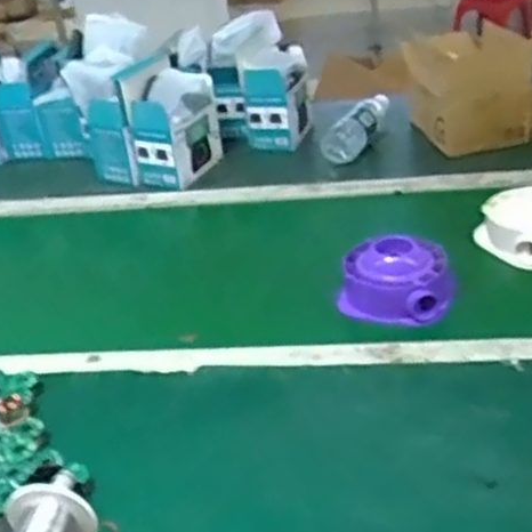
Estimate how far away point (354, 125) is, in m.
1.40
